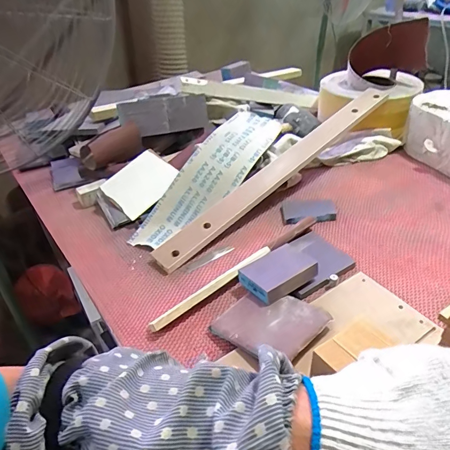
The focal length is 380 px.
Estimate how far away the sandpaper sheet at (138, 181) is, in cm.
84.8
